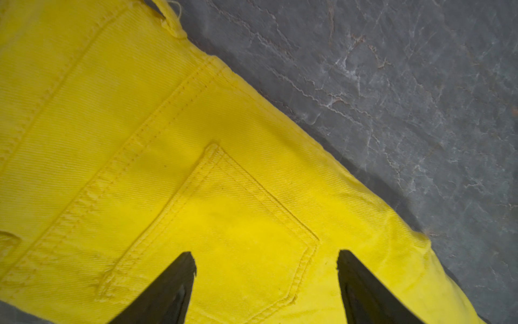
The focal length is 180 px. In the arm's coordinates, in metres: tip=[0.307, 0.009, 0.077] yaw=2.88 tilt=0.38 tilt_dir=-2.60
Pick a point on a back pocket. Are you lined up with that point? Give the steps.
Back pocket: at (224, 224)
Where the gripper would land: (243, 216)
Error right in the picture ~ -0.014 m
Error up in the picture ~ -0.006 m
Picture right, in the arm's axes = (cos(yaw), sin(yaw)) = (cos(2.88), sin(2.88)) = (-0.966, 0.259)
Picture up, in the arm's axes = (-sin(yaw), cos(yaw)) = (-0.259, -0.966)
Move = error right * picture right + error up * picture up = -0.014 * (-0.966, 0.259) + (-0.006) * (-0.259, -0.966) = (0.015, 0.002) m
Goal = tip + move = (0.307, 0.009) + (0.015, 0.002) = (0.322, 0.011) m
Distance to move = sqrt(0.015**2 + 0.002**2) = 0.015 m
Lined up (within 0.02 m)? 0.015 < 0.02, so yes
